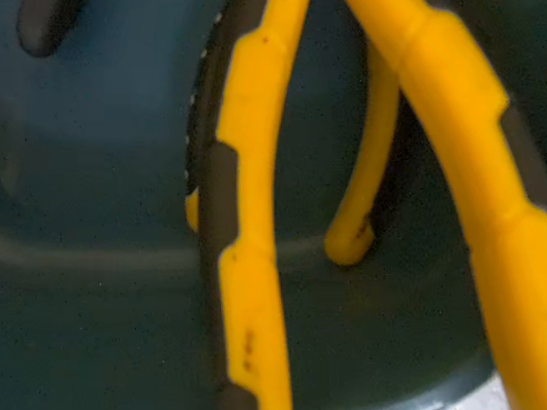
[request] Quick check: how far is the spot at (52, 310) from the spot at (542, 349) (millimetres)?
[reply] I get 110 mm.
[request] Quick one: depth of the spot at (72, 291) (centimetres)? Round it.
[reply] Its depth is about 15 cm.
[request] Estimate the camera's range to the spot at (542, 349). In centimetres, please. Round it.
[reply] It's 8 cm away.
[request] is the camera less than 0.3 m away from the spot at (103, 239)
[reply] yes
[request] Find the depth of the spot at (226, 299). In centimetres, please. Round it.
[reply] Roughly 8 cm from the viewpoint.
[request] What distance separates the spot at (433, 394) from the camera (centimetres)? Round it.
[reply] The spot at (433, 394) sits about 10 cm away.
